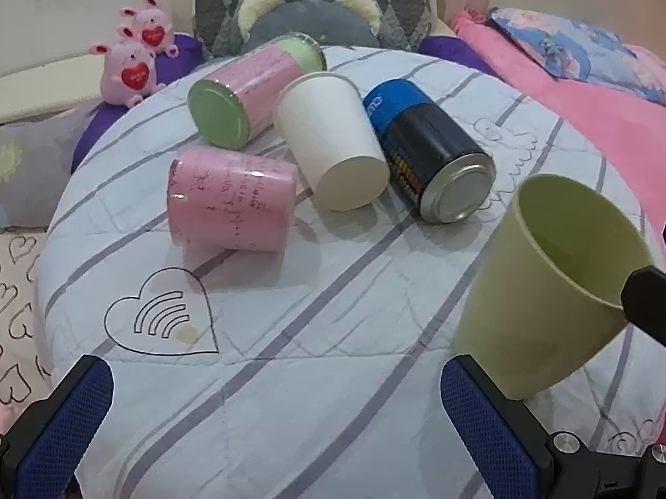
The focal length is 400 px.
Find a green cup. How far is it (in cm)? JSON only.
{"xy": [542, 305], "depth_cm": 12.0}
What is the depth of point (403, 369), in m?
0.19
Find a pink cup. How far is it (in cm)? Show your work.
Location: (227, 200)
Endpoints: (167, 193), (295, 205)
Span in the image = √((295 − 167)² + (205 − 193)²) = 129 px
Real span ≈ 7.0 cm
Distance = focal length × real span ÷ span in the image = 400 × 7.0 ÷ 129 = 21.7 cm
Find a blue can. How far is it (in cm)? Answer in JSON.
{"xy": [442, 170], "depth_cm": 23.0}
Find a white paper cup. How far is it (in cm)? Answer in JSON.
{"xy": [323, 124], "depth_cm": 25.5}
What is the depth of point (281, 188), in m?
0.22
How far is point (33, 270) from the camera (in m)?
0.79
